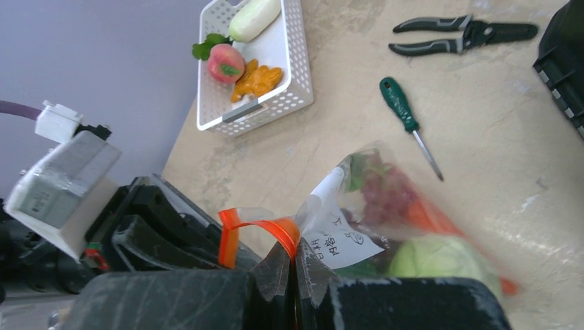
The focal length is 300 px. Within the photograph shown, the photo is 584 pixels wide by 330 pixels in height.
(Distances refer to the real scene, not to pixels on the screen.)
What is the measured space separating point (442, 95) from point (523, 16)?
12.7 centimetres

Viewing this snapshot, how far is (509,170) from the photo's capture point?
1.078 ft

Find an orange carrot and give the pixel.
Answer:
(427, 216)

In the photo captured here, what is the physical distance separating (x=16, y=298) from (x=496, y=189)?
0.45m

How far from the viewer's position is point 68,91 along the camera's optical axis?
55.9cm

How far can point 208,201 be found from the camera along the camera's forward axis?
603mm

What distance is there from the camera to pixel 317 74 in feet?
1.71

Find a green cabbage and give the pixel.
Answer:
(434, 258)

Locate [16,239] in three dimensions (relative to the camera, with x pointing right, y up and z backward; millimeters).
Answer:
(-196, -50, -207)

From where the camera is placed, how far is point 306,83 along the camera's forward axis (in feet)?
1.61

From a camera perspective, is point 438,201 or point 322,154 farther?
point 322,154

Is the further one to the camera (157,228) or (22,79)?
(22,79)

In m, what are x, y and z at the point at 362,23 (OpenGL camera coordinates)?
(0.108, 0.241, -0.491)

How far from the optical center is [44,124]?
177 mm

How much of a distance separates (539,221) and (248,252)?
0.40 m

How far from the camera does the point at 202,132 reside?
0.67 meters

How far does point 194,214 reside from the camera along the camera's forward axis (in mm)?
607

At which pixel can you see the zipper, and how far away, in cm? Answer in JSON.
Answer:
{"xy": [281, 229], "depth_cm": 12.5}

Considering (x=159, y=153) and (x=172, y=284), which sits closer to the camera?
(x=172, y=284)

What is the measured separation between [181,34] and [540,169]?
698 millimetres
